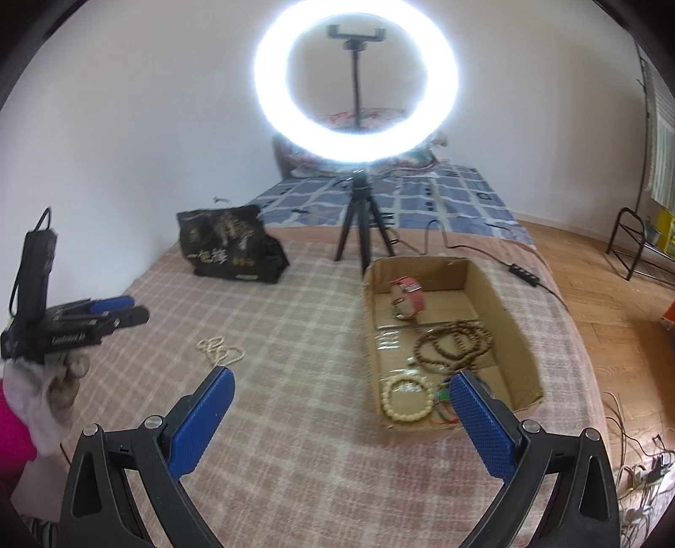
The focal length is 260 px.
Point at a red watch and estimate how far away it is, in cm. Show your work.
Pixel: (406, 294)
Edge pixels: (404, 276), (411, 318)
Size in the image = sqrt((411 - 404)^2 + (318 - 276)^2) = 43 px
True size ≈ 5.7 cm
Depth = focal length * true size / size in the image = 260 * 5.7 / 43 = 34.5 cm
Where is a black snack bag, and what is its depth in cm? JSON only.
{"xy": [228, 244], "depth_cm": 45.8}
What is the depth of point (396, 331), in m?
0.34
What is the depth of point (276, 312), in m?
0.40
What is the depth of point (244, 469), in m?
0.21
